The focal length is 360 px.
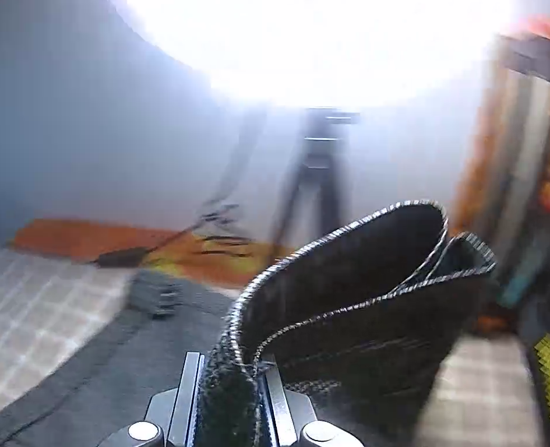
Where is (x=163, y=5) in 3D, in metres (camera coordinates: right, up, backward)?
(-0.076, 0.169, -0.223)

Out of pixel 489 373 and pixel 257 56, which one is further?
pixel 489 373

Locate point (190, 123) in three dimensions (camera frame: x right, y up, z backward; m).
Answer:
(-0.076, 0.095, -0.318)

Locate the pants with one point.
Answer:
(343, 308)

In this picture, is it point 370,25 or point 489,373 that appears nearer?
point 370,25

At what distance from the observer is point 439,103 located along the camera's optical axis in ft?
0.975

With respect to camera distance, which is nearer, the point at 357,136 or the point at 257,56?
the point at 257,56

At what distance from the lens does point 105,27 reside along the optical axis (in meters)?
0.267

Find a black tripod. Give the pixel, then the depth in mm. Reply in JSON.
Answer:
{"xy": [331, 193], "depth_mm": 289}

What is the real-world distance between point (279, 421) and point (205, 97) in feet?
0.926

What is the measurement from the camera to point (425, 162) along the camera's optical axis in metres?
0.334

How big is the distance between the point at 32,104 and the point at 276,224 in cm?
31.7

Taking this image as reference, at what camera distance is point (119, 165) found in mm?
367

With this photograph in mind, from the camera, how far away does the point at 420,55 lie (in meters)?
0.271

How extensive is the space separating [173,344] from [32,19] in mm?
362

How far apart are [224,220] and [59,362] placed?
8.83 inches

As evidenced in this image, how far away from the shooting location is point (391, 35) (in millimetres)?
243

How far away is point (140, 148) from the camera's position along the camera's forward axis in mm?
348

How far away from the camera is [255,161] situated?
0.327m
